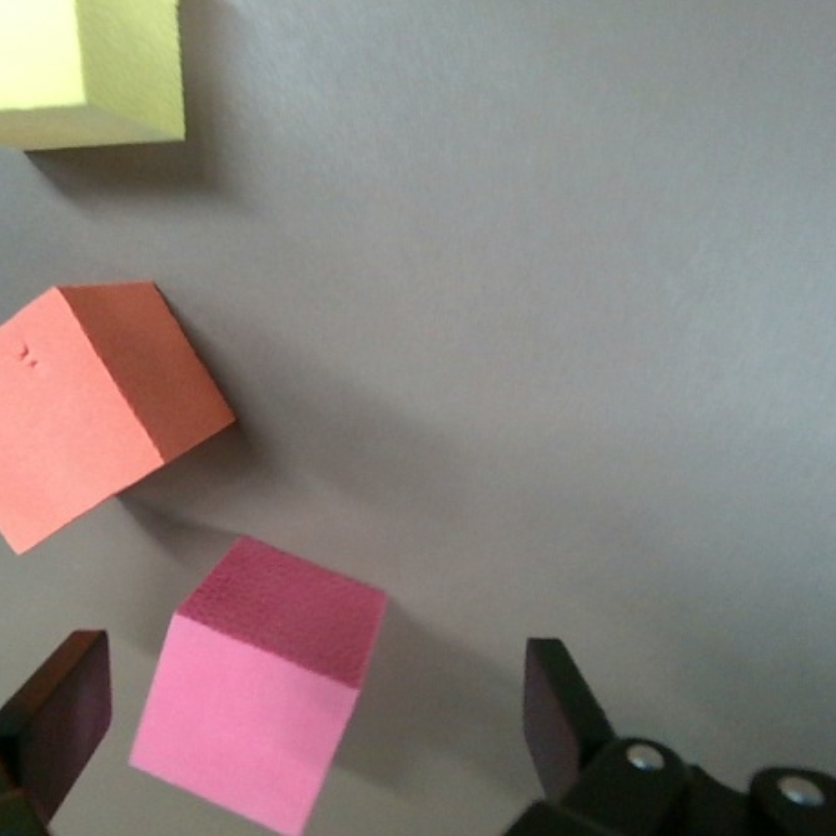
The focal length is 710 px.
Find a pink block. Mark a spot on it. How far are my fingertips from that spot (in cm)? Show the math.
Where the fingertips would meet: pixel (318, 673), depth ≈ 16.4 cm
Pink block: pixel (270, 645), depth ≈ 21.0 cm
Forward = object depth - fingertip depth = 21.0 - 16.4 = 4.6 cm
Right of the fingertips ≈ -1.7 cm
Down from the fingertips ≈ 0.9 cm
Total distance = sqrt(forward^2 + right^2 + down^2) = sqrt(4.6^2 + (-1.7)^2 + 0.9^2) = 5.0 cm
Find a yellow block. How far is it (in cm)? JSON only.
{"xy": [11, 53], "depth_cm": 18.3}
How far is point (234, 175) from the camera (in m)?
0.239
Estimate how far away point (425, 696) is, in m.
0.266
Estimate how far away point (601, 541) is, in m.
0.241
